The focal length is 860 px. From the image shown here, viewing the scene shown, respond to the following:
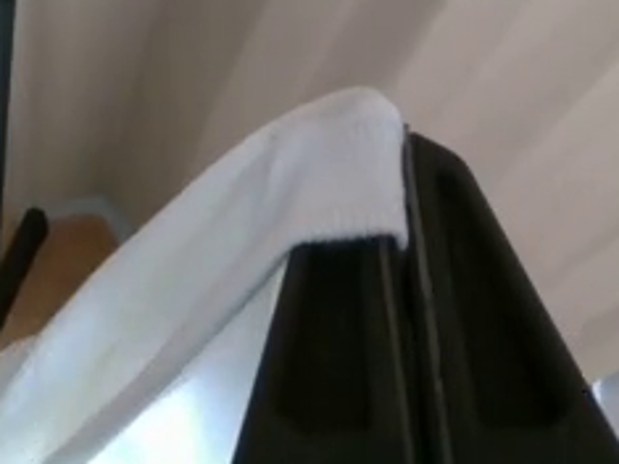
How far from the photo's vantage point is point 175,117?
1.115 meters

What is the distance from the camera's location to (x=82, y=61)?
3.492 ft

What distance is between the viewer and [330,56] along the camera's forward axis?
993 millimetres

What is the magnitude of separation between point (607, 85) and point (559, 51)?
6.9 cm

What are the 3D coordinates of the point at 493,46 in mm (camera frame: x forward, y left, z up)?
(870, -192, 192)

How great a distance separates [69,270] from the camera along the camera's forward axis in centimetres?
135.4

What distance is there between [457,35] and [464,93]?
0.108 m

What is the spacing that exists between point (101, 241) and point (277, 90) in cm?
49.9

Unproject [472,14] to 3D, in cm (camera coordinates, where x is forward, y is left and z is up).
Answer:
(82.5, -16.2, 21.3)

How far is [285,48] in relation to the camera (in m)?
0.958

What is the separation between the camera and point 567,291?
1.301m

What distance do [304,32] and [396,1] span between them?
12.6 centimetres

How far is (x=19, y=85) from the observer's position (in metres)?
1.092

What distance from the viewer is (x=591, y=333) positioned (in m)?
1.402

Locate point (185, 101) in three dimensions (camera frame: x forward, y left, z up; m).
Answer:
(1.073, 0.152, 0.165)

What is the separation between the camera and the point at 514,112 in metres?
0.960
